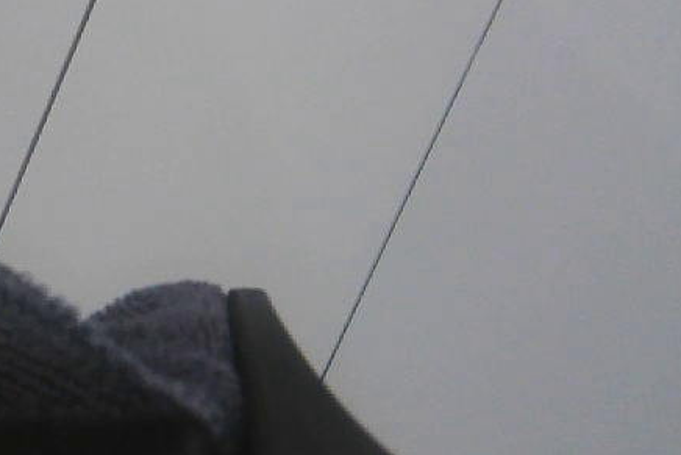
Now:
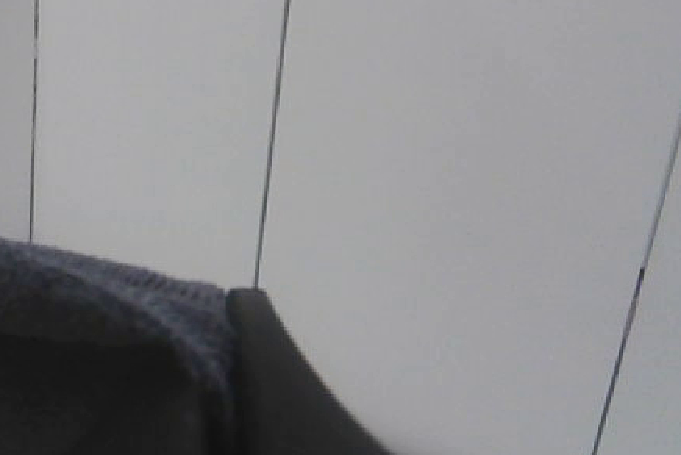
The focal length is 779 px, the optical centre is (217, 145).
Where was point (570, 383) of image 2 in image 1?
out of view
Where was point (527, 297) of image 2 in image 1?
hidden
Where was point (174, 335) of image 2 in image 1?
on the gripper
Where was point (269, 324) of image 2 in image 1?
on the gripper
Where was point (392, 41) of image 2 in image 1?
[219, 119]
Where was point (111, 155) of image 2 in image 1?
out of view
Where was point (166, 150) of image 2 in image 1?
out of view
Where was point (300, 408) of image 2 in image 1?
on the gripper
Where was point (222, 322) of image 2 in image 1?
on the gripper
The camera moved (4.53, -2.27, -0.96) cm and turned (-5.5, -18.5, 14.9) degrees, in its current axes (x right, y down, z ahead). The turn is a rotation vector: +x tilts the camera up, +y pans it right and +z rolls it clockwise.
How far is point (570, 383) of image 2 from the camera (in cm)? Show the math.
Same point in image 1: out of view, so can't triangulate
Estimated depth ≈ 56.8 cm
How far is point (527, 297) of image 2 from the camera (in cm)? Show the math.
Same point in image 1: hidden, so can't triangulate
Estimated depth ≈ 56.1 cm
